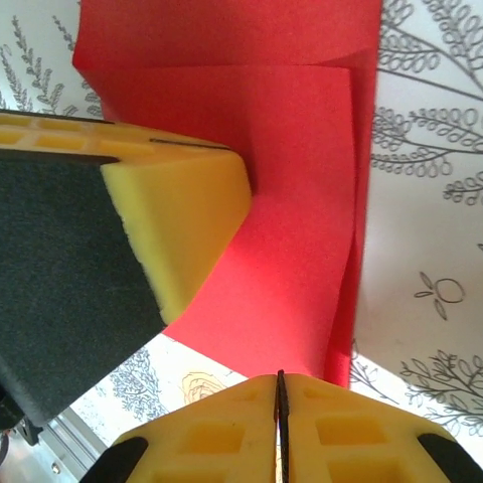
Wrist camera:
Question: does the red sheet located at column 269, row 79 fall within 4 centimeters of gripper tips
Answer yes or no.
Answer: no

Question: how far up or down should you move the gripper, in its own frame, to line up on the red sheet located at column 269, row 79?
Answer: up by 6.7 centimeters

